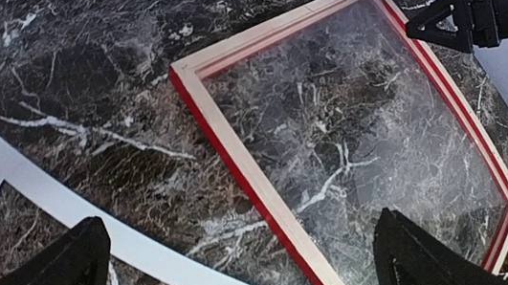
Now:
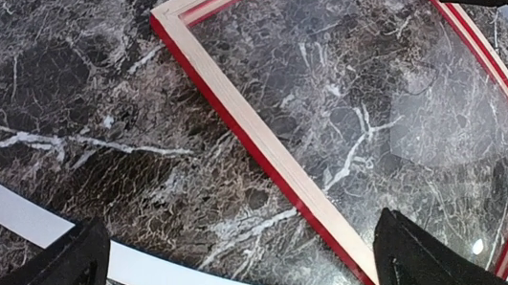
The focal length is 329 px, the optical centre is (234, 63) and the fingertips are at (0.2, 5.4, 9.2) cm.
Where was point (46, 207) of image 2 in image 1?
[63, 182]
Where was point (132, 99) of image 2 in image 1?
[151, 106]
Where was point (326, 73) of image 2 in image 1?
[317, 111]
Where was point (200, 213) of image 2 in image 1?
[193, 209]
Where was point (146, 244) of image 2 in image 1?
[144, 228]
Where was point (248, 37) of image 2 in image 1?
[255, 71]
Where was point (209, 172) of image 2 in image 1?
[207, 176]
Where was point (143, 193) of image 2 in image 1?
[148, 185]
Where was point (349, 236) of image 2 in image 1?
[314, 253]
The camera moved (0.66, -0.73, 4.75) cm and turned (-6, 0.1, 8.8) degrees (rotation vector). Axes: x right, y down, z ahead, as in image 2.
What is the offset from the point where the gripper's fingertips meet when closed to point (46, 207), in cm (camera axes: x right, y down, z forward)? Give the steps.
In image 1: (63, 182)
Lens distortion: too large to triangulate
Estimated depth ~ 17.9 cm
Right of the camera ~ -12.5 cm
Down from the camera ~ 9.6 cm
From the fingertips = (right, down, depth) - fingertips = (-12.5, 9.6, 17.9) - (0.2, 5.4, 9.2) = (-12.7, 4.2, 8.7) cm
If I closed now, would that point be between the fingertips? no
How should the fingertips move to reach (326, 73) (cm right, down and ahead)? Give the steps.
In image 1: (317, 111)
Lens distortion: too large to triangulate
Estimated depth ~ 27.8 cm
Right of the camera ~ 8.0 cm
Down from the camera ~ 0.9 cm
From the fingertips = (right, down, depth) - fingertips = (8.0, 0.9, 27.8) - (0.2, 5.4, 9.2) = (7.8, -4.5, 18.6) cm
If I closed now, would that point be between the fingertips? no
